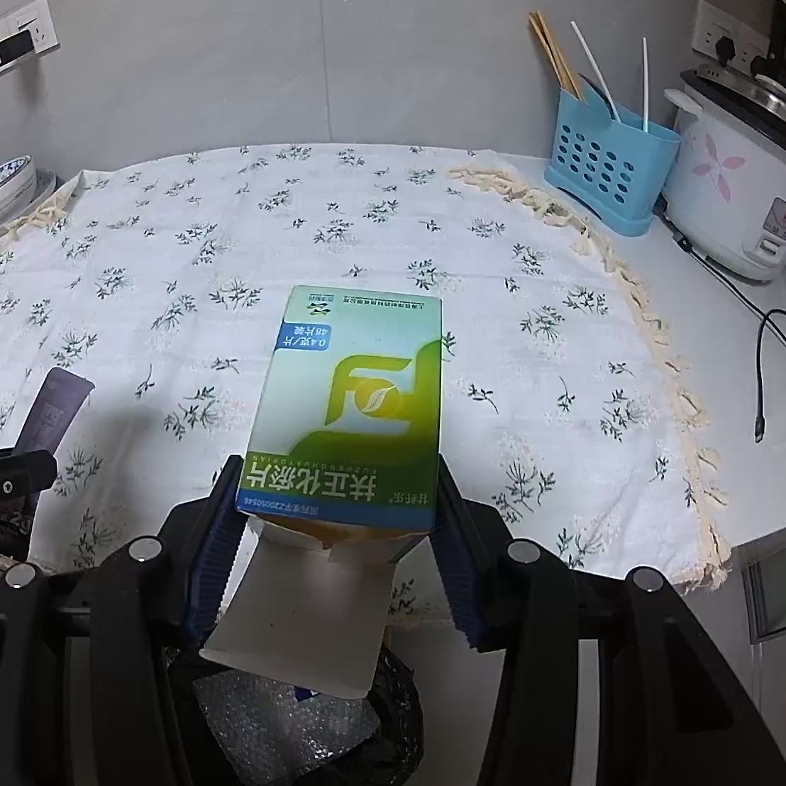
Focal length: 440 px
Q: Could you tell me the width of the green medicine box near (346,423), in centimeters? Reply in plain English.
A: From the image, the width of the green medicine box near (346,423) is estimated at 4.7 centimeters.
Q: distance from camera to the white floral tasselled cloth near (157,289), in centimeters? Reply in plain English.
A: Along the camera's viewing axis, the white floral tasselled cloth near (157,289) is 39.5 centimeters out.
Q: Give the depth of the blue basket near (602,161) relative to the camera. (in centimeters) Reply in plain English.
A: The range from the camera to the blue basket near (602,161) is 40.5 centimeters.
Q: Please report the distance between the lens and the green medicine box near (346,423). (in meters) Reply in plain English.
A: The green medicine box near (346,423) has a depth from the camera of 0.110 meters.
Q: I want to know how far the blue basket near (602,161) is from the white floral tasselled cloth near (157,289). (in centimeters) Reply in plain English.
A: The blue basket near (602,161) and the white floral tasselled cloth near (157,289) are 51.0 centimeters apart.
